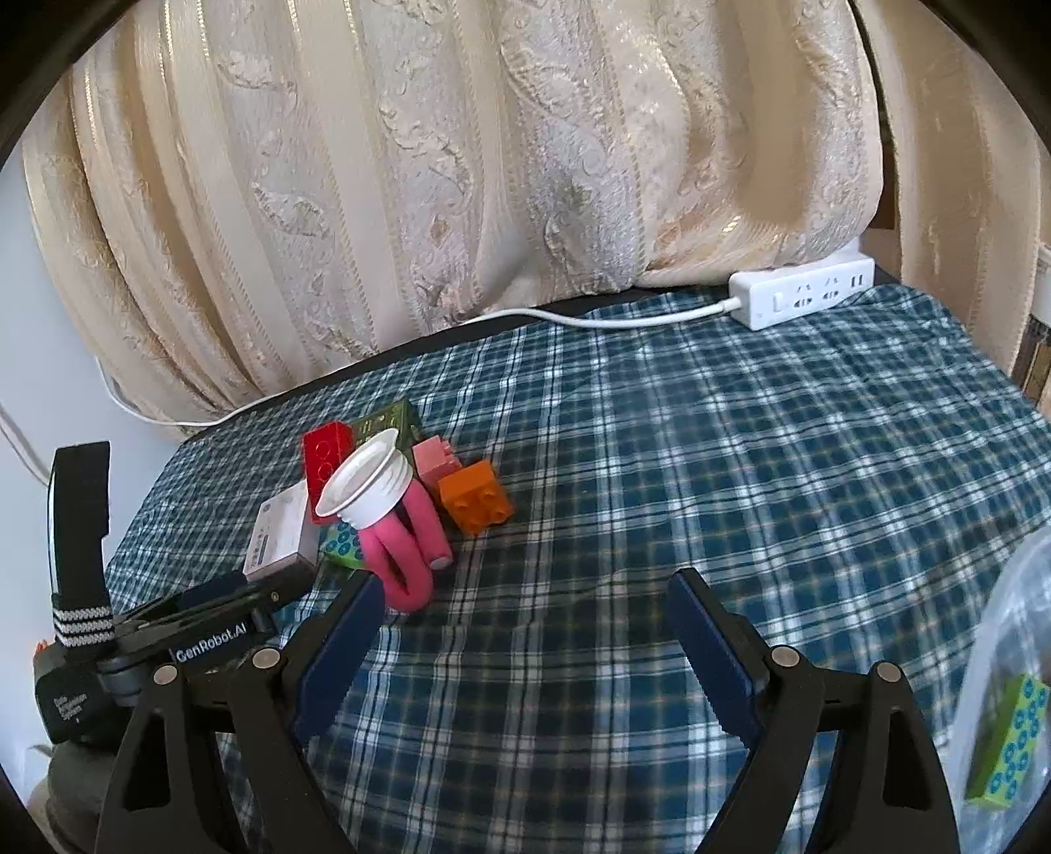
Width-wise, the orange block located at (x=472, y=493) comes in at 3.2cm.
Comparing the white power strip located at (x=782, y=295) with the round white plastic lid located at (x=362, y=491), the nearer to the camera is the round white plastic lid.
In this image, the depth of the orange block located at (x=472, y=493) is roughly 21.5cm.
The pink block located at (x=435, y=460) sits 24.2cm from the camera.
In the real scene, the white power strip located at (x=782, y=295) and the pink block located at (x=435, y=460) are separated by 30.8cm, point to point.
